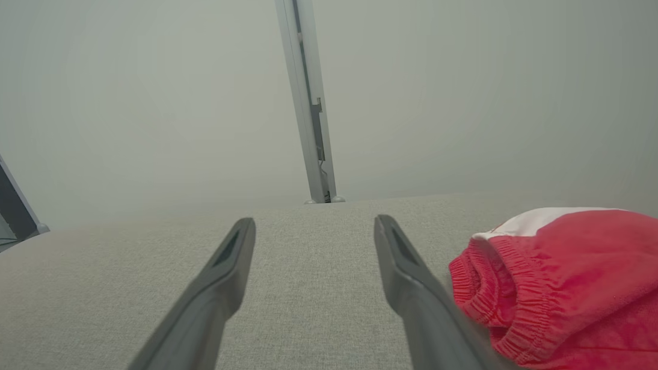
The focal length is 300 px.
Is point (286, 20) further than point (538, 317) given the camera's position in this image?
Yes

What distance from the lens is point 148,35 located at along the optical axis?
0.71 metres

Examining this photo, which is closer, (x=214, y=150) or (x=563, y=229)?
(x=563, y=229)

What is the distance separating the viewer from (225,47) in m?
0.71

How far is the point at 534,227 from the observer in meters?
0.28

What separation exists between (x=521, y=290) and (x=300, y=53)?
65.6cm

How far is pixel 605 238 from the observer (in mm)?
242

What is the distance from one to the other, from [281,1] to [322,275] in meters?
0.64

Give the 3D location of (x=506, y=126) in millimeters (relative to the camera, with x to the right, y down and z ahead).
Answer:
(395, -131, 684)

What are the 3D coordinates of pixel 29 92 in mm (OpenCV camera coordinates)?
(-851, -266, 777)

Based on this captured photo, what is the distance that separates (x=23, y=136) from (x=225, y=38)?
72.7 centimetres

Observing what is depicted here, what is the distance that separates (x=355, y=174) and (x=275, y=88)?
11.50 inches

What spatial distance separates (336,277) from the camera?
297 mm

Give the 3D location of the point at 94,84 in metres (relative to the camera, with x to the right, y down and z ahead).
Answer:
(-0.630, -0.272, 0.760)

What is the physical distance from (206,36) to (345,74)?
0.35 m

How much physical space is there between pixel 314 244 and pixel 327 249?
23 millimetres

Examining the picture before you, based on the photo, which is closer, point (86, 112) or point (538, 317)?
point (538, 317)

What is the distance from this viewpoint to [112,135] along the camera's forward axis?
804 mm

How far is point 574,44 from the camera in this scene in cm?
61.8

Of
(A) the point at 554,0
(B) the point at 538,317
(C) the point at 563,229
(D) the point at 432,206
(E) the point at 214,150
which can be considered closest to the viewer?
(B) the point at 538,317

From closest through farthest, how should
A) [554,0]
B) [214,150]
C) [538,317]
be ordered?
1. [538,317]
2. [554,0]
3. [214,150]

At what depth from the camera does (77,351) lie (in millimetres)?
268

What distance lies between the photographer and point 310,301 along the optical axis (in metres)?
0.27
